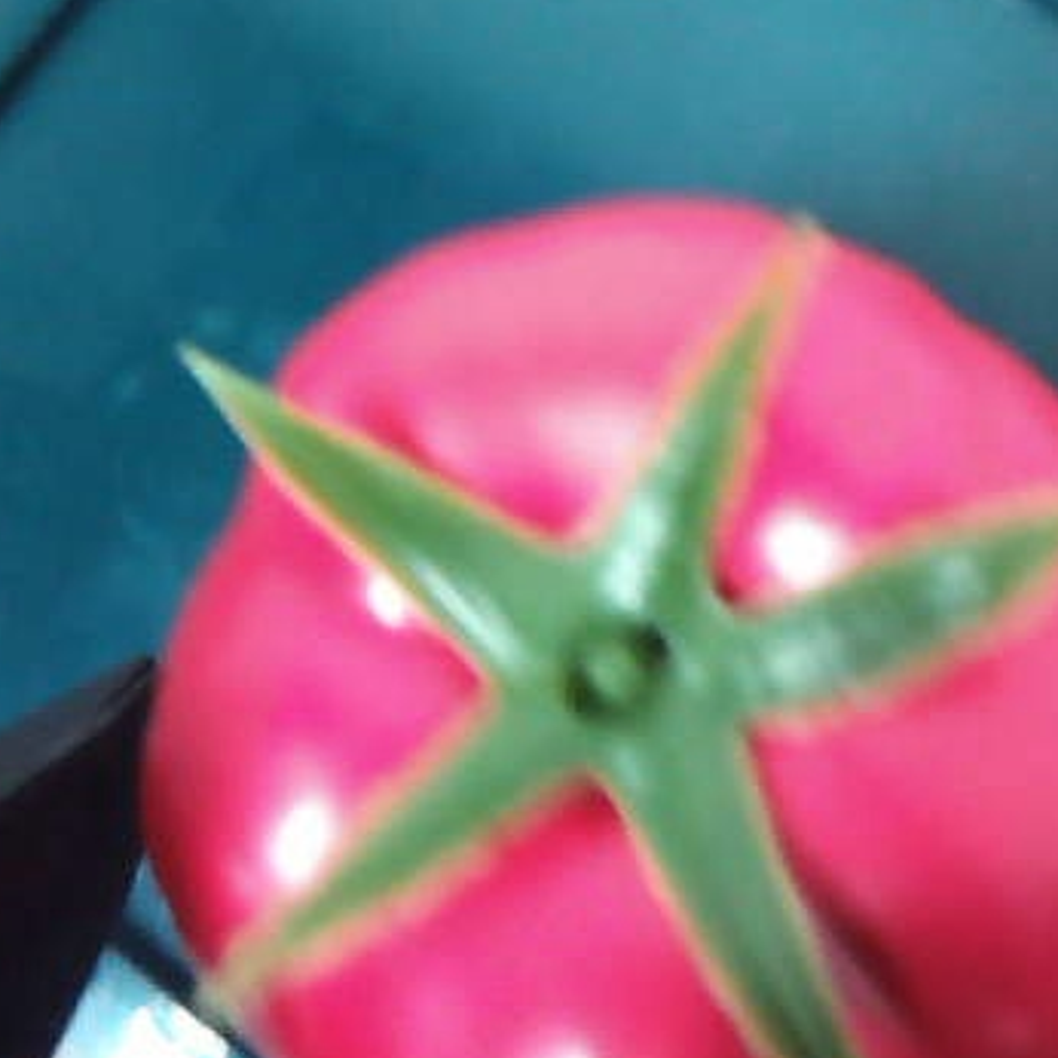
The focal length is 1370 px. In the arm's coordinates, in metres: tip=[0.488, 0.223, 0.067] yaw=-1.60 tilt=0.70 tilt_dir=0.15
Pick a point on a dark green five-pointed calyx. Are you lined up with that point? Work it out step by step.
Dark green five-pointed calyx: at (631, 683)
Where the gripper would land, going straight down: (671, 697)
Gap right in the picture ≈ 0.004 m
Gap up in the picture ≈ -0.003 m
Picture right, in the arm's axes = (cos(yaw), sin(yaw)) = (cos(-1.60), sin(-1.60)) = (-0.029, -1.000)
Picture up, in the arm's axes = (-sin(yaw), cos(yaw)) = (1.000, -0.029)
Move = gap right * picture right + gap up * picture up = 0.004 * (-0.029, -1.000) + (-0.003) * (1.000, -0.029) = (-0.003, -0.004) m
Goal = tip + move = (0.488, 0.223) + (-0.003, -0.004) = (0.485, 0.219) m
Distance to move = sqrt((-0.003)^2 + (-0.004)^2) = 0.005 m
Lined up (within 0.02 m)? 0.005 < 0.02, so yes
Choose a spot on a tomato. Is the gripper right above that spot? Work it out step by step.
Tomato: at (686, 704)
Where the gripper would land, going straight down: (671, 697)
Gap right in the picture ≈ 0.007 m
Gap up in the picture ≈ -0.004 m
Picture right, in the arm's axes = (cos(yaw), sin(yaw)) = (cos(-1.60), sin(-1.60)) = (-0.029, -1.000)
Picture up, in the arm's axes = (-sin(yaw), cos(yaw)) = (1.000, -0.029)
Move = gap right * picture right + gap up * picture up = 0.007 * (-0.029, -1.000) + (-0.004) * (1.000, -0.029) = (-0.004, -0.007) m
Goal = tip + move = (0.488, 0.223) + (-0.004, -0.007) = (0.484, 0.216) m
Distance to move = sqrt((-0.004)^2 + (-0.007)^2) = 0.008 m
Lined up (within 0.02 m)? 0.008 < 0.02, so yes
